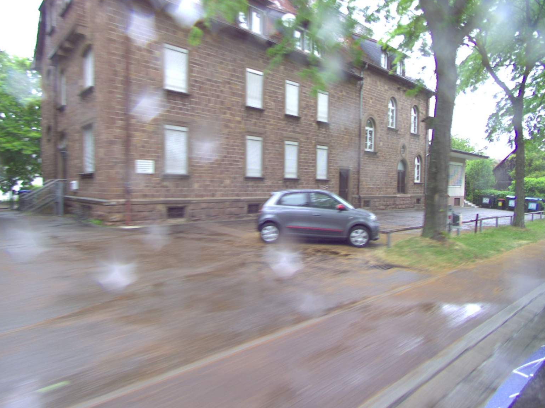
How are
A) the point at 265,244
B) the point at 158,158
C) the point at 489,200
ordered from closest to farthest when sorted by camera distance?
the point at 265,244 → the point at 158,158 → the point at 489,200

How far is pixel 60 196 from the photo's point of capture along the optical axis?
1493cm

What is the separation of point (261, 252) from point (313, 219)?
7.12ft

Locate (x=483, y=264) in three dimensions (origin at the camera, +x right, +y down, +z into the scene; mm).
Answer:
(4493, 1255, 7984)

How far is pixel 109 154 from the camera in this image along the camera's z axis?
477 inches

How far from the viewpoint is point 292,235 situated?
10278 mm

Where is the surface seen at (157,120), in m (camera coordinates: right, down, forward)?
(-4.51, -3.15, 13.36)

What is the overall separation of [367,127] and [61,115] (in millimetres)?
18655

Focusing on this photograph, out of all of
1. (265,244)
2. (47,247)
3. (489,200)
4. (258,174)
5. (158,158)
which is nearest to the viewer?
(47,247)

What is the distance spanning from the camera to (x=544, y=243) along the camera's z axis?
12267 millimetres

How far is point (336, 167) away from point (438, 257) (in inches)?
559

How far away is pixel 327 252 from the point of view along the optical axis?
9057 millimetres

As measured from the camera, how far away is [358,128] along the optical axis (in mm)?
23365

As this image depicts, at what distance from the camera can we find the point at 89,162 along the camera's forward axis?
1411 cm

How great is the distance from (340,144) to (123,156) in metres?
13.7

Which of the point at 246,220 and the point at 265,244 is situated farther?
the point at 246,220

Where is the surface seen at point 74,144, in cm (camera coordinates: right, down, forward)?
(-885, -255, 1498)

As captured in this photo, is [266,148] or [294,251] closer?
[294,251]

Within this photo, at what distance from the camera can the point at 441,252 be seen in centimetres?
847

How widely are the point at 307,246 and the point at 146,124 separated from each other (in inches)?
308

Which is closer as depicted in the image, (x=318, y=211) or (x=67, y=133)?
(x=318, y=211)

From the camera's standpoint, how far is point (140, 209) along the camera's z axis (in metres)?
12.9

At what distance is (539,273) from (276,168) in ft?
40.3
